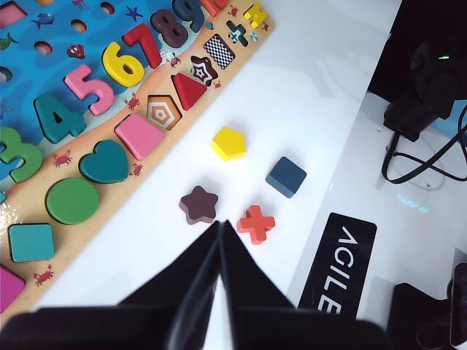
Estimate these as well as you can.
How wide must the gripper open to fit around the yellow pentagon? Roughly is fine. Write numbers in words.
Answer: thirty-five millimetres
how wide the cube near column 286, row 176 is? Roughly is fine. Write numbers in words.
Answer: thirty-two millimetres
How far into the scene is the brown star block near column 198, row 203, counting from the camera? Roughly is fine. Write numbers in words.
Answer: three hundred one millimetres
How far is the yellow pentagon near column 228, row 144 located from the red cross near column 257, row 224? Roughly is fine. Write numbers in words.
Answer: eighty-nine millimetres
